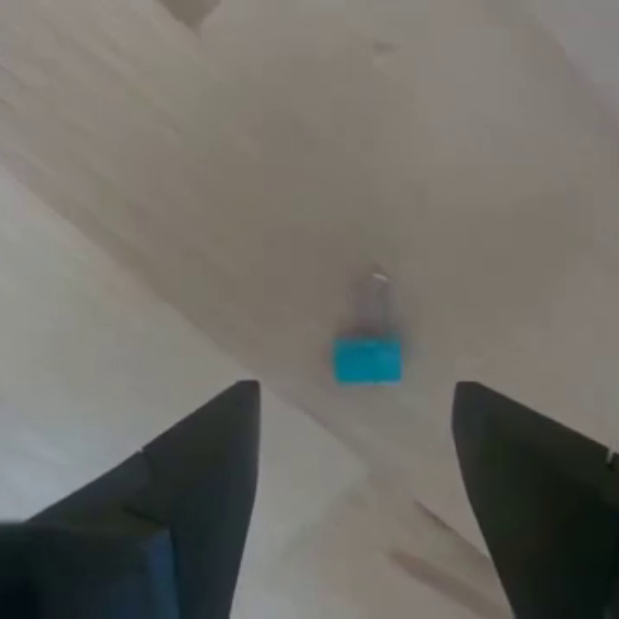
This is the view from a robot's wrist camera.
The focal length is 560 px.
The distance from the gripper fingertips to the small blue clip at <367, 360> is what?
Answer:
About 17mm from the small blue clip at <367, 360>.
